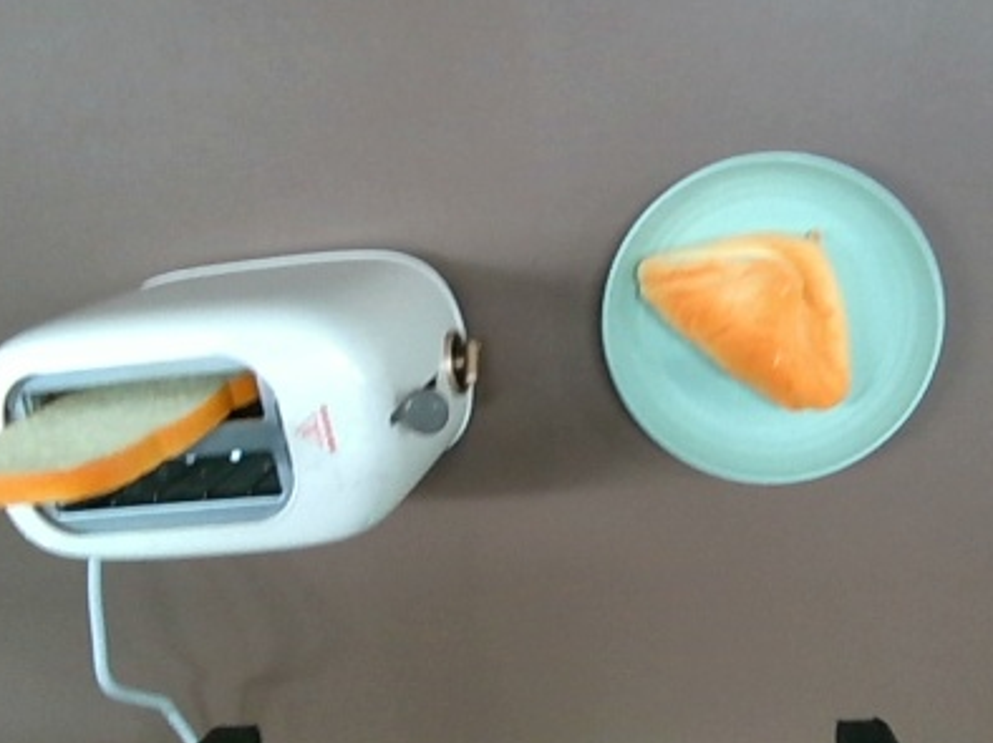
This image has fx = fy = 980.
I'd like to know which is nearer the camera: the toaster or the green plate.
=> The toaster
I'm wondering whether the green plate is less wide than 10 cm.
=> No
